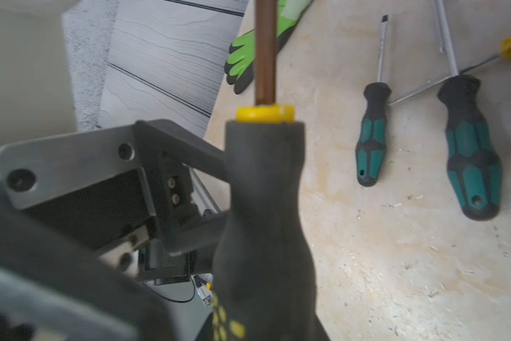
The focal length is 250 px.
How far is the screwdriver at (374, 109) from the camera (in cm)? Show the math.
True size ≈ 18.1 cm
Edges: (365, 186), (387, 15)
Apparent size = sqrt((387 - 365)^2 + (186 - 15)^2) = 172 px
Depth = focal length * true size / apparent size = 250 * 18.1 / 172 = 26.3 cm
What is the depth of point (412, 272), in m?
0.230
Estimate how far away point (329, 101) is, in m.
0.328
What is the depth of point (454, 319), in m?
0.203
